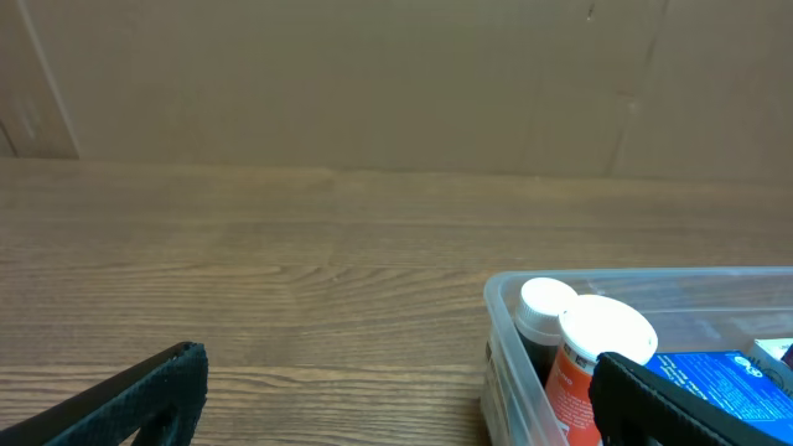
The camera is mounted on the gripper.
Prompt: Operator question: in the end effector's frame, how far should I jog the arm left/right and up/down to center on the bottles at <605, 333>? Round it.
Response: right by 3 in, down by 1 in

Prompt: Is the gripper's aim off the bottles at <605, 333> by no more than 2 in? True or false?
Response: false

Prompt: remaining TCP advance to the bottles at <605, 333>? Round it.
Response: roughly 2 in

